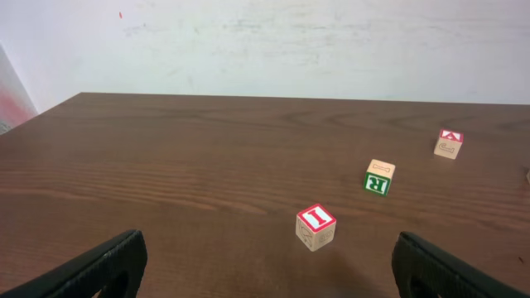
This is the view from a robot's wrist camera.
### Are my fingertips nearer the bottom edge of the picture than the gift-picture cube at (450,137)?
Yes.

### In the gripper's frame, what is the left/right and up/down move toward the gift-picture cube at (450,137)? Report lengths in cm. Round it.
It's 27 centimeters right and 8 centimeters down.

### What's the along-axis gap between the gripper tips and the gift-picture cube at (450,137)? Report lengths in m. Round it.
About 0.29 meters, forward only.

